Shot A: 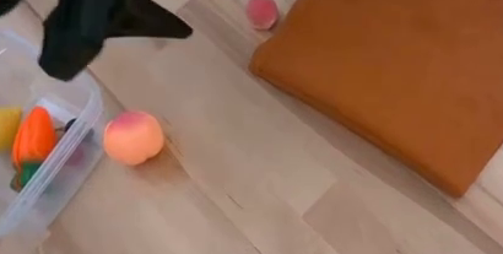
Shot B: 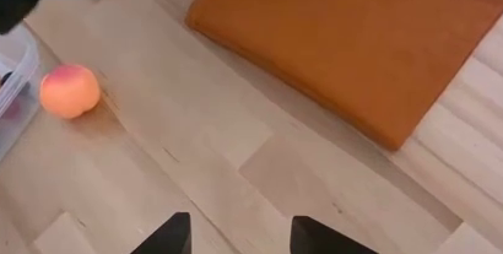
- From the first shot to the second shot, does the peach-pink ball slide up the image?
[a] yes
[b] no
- a
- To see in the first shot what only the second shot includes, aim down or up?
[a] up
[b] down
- b
